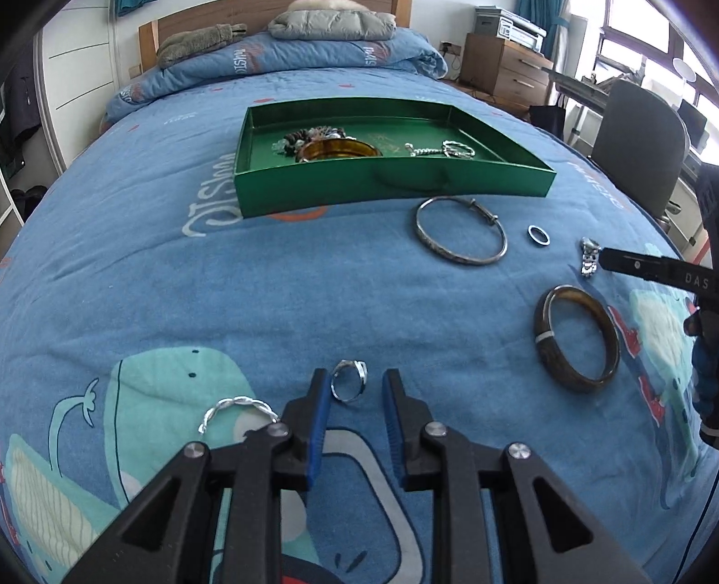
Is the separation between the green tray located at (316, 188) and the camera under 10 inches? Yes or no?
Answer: yes
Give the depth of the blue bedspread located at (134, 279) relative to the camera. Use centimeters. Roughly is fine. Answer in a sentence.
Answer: The blue bedspread located at (134, 279) appears at a camera distance of 14 centimeters.
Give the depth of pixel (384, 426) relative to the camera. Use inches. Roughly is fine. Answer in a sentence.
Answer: In camera coordinates, pixel (384, 426) has a depth of 4 inches.
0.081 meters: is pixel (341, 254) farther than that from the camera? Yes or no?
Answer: yes
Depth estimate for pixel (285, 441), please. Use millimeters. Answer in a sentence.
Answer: Pixel (285, 441) appears at a camera distance of 71 millimeters.
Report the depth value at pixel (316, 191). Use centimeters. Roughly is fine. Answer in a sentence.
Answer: The distance between the lens and pixel (316, 191) is 18 centimeters.
